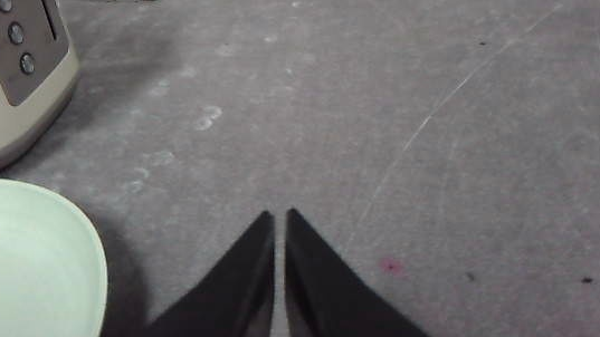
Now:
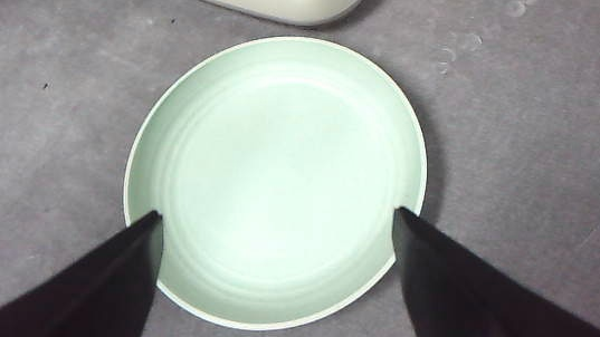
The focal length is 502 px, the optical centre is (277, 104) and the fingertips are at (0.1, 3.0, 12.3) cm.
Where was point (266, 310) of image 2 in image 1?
out of view
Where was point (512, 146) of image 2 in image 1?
[220, 240]
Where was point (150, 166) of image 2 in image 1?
out of view
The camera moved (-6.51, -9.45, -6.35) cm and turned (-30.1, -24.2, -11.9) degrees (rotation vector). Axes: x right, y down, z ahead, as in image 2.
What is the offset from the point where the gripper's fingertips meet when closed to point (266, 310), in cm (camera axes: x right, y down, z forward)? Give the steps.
Match in image 1: out of view, so can't triangulate
Depth ≈ 29.4 cm
Right of the camera = (x - centre x) × depth / focal length = (266 - 277) × 29.4 / 502 = -0.6 cm
Down from the camera = (y - centre y) × depth / focal length = (310 - 104) × 29.4 / 502 = 12.1 cm
Offset = (right, down, depth) - fingertips = (-0.6, 12.1, 29.4) - (0.1, 3.0, 12.3) = (-0.7, 9.1, 17.1) cm
Between the fingers? no
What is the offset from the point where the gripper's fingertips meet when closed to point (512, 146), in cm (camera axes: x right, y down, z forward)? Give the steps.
Match in image 1: (220, 240)
Lens distortion: small
With the camera's turn undone = (220, 240) rotated by (30.1, 24.2, 11.9) degrees = (442, -24)
Shift in y = -24 - 146 = -170 px
Pixels from centre = -24 - 104 = -128 px
Depth = (focal length × move down - pixels from centre × move ahead) / shift = (502 × (-9.45) - (-128) × (-6.35)) / (-170) = (-4743.9 - 812.8) / (-170) = -5556.7 / (-170) = 32.7 cm
Right of the camera = (x - centre x) × depth / focal length = (512 - 277) × 32.7 / 502 = 15.3 cm
Down from the camera = (y - centre y) × depth / focal length = (146 - 104) × 32.7 / 502 = 2.7 cm
Offset = (right, down, depth) - fingertips = (15.3, 2.7, 32.7) - (0.1, 3.0, 12.3) = (15.2, -0.3, 20.4) cm
Between the fingers? no
